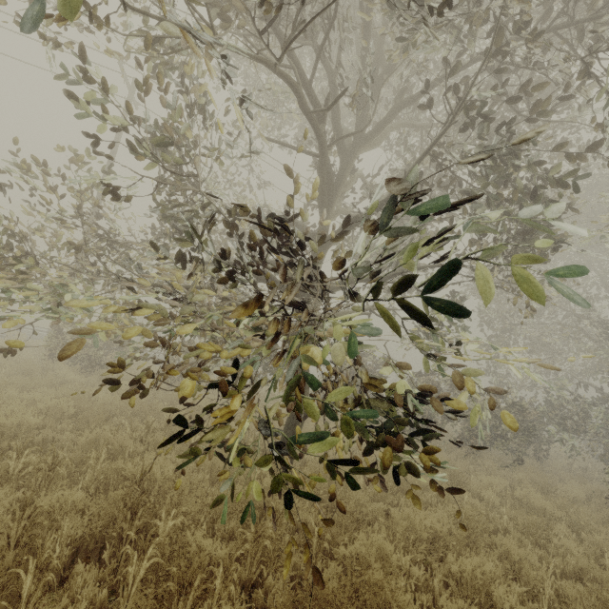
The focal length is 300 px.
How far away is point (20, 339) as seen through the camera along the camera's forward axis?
1426 cm

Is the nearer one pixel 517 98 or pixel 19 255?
pixel 517 98

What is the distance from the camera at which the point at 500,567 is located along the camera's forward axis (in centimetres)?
422

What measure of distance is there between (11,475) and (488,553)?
7.03 m

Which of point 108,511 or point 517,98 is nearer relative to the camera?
point 108,511

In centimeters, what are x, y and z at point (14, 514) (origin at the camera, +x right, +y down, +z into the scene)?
(-339, 245, 356)

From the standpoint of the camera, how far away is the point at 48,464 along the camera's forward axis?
12.9 ft

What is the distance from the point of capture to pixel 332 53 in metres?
10.9

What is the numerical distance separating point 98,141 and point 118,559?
4638 mm

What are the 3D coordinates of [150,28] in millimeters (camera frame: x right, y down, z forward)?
(-1860, -3346, 3686)

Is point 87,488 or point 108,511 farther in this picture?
point 87,488

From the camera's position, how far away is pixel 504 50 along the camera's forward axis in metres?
4.07

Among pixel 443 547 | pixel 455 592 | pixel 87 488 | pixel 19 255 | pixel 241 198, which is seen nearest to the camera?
pixel 455 592

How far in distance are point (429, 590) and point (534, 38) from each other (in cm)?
720

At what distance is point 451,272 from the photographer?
104 centimetres

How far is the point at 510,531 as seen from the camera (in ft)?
20.3

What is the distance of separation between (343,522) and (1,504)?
424 centimetres

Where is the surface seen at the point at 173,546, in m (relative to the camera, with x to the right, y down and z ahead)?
(-1.47, 2.71, 3.41)

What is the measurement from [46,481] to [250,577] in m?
2.90

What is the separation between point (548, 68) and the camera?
4160mm

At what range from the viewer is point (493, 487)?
8.31 meters

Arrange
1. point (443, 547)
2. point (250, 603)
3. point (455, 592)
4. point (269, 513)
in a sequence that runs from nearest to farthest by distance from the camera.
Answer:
1. point (269, 513)
2. point (250, 603)
3. point (455, 592)
4. point (443, 547)

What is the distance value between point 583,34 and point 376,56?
401 cm
